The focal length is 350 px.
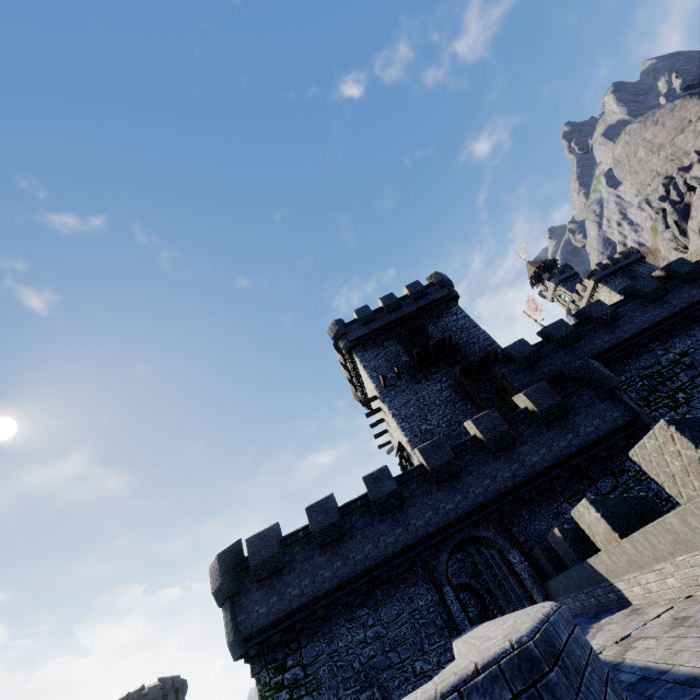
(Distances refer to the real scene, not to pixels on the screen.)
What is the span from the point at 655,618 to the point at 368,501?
11.6 m

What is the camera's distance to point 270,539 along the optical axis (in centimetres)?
1581

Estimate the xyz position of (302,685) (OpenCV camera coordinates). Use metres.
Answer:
(-1.80, 12.71, 13.27)

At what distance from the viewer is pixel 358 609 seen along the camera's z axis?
14336 mm

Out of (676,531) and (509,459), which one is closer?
(676,531)

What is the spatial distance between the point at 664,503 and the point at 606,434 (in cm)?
315

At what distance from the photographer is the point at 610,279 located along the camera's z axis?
61875 mm

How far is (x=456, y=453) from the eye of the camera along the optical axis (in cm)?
1681

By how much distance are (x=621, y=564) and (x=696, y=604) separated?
2.33 metres

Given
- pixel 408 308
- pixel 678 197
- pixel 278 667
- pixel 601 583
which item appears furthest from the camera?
pixel 678 197

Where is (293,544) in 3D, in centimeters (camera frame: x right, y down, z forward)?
(-257, 886, 1598)

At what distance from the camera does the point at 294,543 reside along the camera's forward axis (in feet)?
52.5

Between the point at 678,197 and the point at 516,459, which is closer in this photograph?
the point at 516,459

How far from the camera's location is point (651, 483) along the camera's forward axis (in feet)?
48.6

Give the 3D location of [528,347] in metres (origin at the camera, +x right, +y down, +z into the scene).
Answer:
(11.38, -0.17, 22.28)

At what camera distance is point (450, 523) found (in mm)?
15109

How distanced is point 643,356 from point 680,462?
67.9ft

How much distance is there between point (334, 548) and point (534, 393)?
1204cm

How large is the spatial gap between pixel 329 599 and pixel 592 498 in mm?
11284

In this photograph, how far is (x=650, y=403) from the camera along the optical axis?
64.1 feet

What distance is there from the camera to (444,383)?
25.2 meters

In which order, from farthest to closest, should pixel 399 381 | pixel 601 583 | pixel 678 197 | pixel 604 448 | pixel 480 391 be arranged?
pixel 678 197 > pixel 399 381 > pixel 480 391 > pixel 604 448 > pixel 601 583

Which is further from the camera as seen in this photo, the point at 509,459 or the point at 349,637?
the point at 509,459
